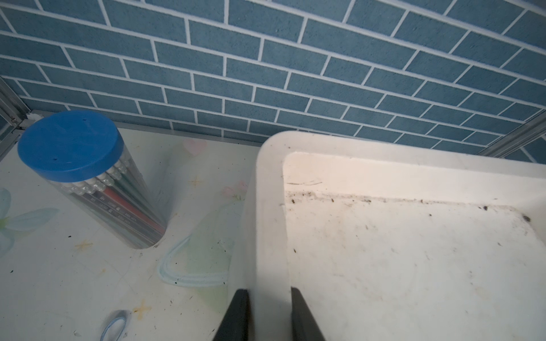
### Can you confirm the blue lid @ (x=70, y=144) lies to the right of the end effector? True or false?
false

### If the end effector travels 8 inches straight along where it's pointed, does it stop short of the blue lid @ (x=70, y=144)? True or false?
false

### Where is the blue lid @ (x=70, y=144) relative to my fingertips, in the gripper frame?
left 6.6 inches, up 1.6 inches, forward 3.9 inches

